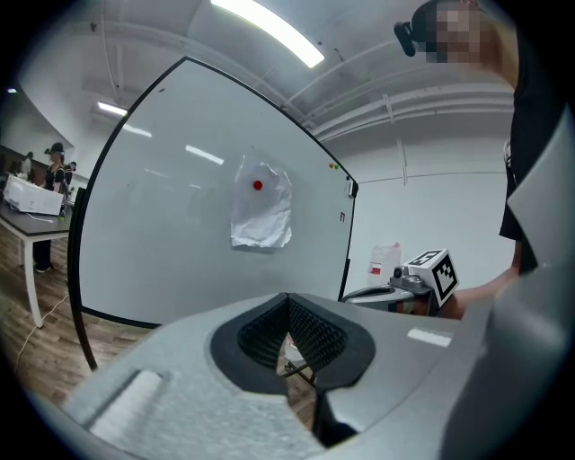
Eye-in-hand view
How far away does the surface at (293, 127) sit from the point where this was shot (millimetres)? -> Approximately 545 millimeters
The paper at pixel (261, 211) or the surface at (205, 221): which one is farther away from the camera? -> The paper at pixel (261, 211)
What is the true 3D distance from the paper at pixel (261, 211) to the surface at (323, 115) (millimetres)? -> Approximately 2216 millimeters
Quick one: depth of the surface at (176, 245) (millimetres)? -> Approximately 299 millimeters
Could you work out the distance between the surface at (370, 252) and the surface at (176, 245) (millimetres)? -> Approximately 1586 millimeters
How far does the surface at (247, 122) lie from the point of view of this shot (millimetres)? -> Approximately 411 millimeters
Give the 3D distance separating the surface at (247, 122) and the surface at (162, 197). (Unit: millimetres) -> Approximately 379 millimeters
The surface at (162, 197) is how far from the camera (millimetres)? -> Approximately 273 millimeters
